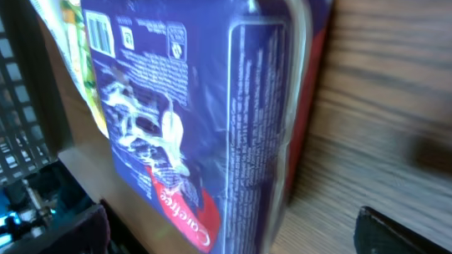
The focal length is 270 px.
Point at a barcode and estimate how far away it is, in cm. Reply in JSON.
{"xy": [99, 27], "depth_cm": 13.0}
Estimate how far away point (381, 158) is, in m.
0.111
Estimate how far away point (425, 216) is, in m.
0.106
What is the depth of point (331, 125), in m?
0.123
